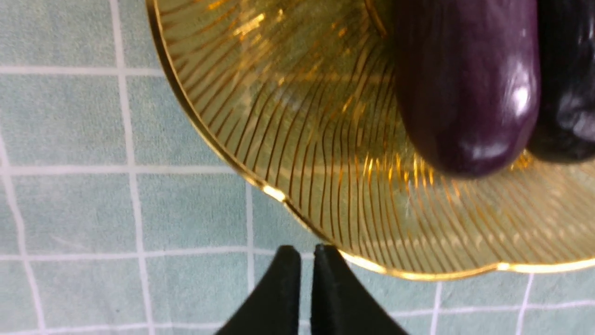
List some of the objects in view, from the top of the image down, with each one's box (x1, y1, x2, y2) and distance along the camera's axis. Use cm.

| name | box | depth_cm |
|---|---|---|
| gold glass bowl | [147, 0, 595, 280] | 16.4 |
| purple eggplant | [393, 0, 541, 178] | 12.9 |
| purple eggplant | [528, 0, 595, 163] | 14.6 |

